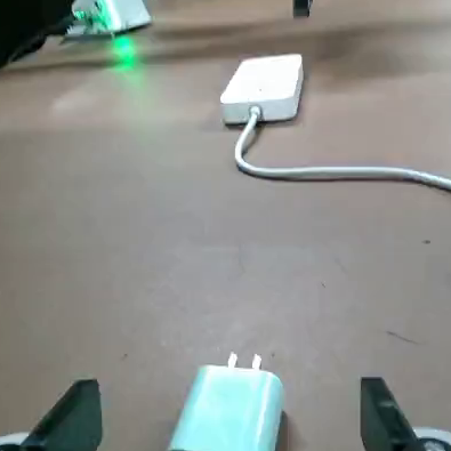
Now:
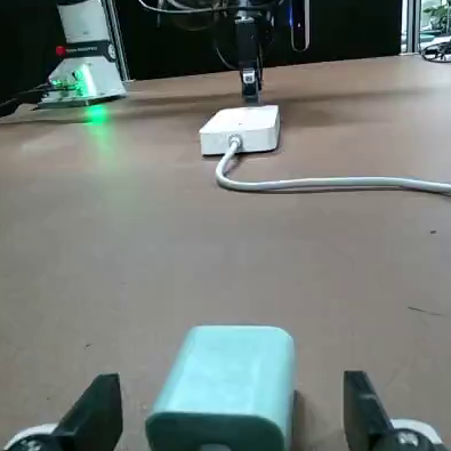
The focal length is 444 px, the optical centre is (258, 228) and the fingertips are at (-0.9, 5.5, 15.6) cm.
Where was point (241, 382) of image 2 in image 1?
[236, 427]
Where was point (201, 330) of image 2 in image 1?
[208, 371]
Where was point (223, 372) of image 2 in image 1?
[223, 416]
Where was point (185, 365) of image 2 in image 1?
[194, 408]
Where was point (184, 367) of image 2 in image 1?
[193, 409]
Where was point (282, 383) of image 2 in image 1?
[268, 427]
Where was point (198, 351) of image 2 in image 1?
[205, 394]
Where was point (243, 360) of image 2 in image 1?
[239, 406]
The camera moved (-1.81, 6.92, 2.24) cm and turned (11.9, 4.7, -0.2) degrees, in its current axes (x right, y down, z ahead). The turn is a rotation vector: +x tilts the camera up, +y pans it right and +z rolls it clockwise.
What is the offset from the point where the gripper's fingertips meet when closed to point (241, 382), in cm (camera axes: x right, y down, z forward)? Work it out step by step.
In image 1: (236, 427)
Lens distortion: small
With the camera's turn undone = (236, 427) rotated by (-11.9, -4.7, 0.2) degrees = (193, 553)
Disparity in y = 553 - 382 = 171 px
Pixels from centre = 553 - 228 = 325 px
Depth = (focal length * move down - pixels from centre * move ahead) / disparity = (444 * 6.92 - 325 * 2.24) / 171 = (3072.48 - 728) / 171 = 2344.48 / 171 = 13.7 cm
Right of the camera = (x - centre x) * depth / focal length = (241 - 258) * 13.7 / 444 = -0.5 cm
Down from the camera = (y - centre y) * depth / focal length = (382 - 228) * 13.7 / 444 = 4.8 cm
Offset = (right, down, depth) - fingertips = (-0.5, 4.8, 13.7) - (-0.9, 5.5, 15.6) = (0.4, -0.7, -1.9) cm
Would closing now pinch that exact spot? yes
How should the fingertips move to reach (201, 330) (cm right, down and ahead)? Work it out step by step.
In image 1: (208, 371)
Lens distortion: small
With the camera's turn undone = (208, 371) rotated by (-11.9, -4.7, 0.2) degrees = (163, 484)
Disparity in y = 484 - 330 = 154 px
Pixels from centre = 484 - 228 = 256 px
Depth = (focal length * move down - pixels from centre * move ahead) / disparity = (444 * 6.92 - 256 * 2.24) / 154 = (3072.48 - 573.44) / 154 = 2499.04 / 154 = 16.2 cm
Right of the camera = (x - centre x) * depth / focal length = (201 - 258) * 16.2 / 444 = -2.1 cm
Down from the camera = (y - centre y) * depth / focal length = (330 - 228) * 16.2 / 444 = 3.7 cm
Offset = (right, down, depth) - fingertips = (-2.1, 3.7, 16.2) - (-0.9, 5.5, 15.6) = (-1.2, -1.8, 0.6) cm
Would closing now pinch that exact spot? maybe
